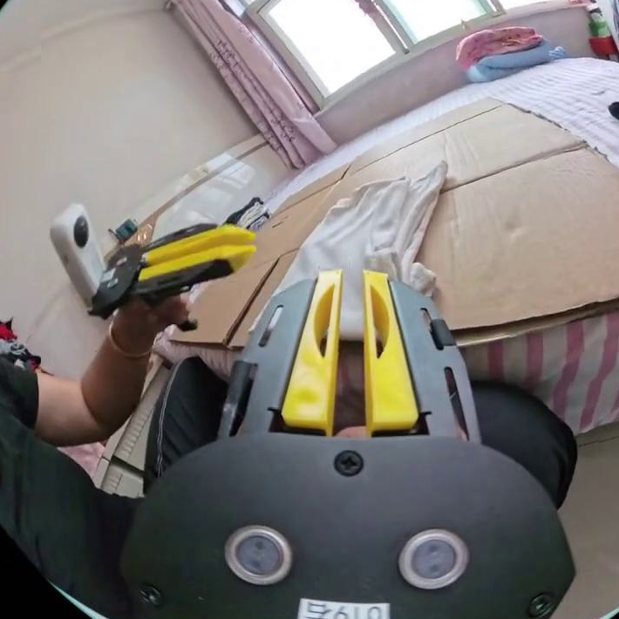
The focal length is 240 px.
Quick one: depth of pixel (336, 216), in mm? The camera is 975 millimeters from pixel (336, 216).
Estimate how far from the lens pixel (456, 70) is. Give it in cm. 188.3 centimeters or so.
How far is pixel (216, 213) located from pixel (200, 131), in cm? The distance is about 154.4 centimeters.
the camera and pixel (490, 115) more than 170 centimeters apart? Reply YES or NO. NO
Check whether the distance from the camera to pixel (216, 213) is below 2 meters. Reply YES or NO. NO
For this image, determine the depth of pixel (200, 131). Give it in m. Its depth is about 3.119 meters.
